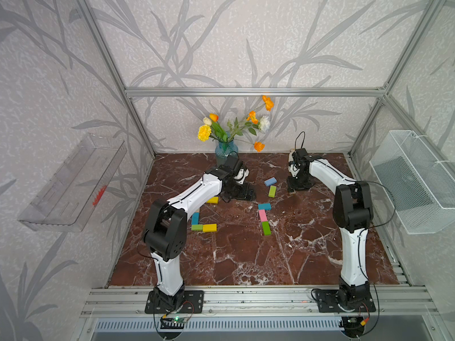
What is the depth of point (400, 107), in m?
0.894
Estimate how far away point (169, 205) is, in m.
0.513
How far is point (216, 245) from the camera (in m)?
0.887
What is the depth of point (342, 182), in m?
0.618
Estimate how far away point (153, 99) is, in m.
1.007
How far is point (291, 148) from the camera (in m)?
1.260
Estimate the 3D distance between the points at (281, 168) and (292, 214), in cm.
28.5
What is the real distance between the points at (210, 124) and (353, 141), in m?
0.825
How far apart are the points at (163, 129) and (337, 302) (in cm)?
111.2
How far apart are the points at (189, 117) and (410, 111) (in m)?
0.993
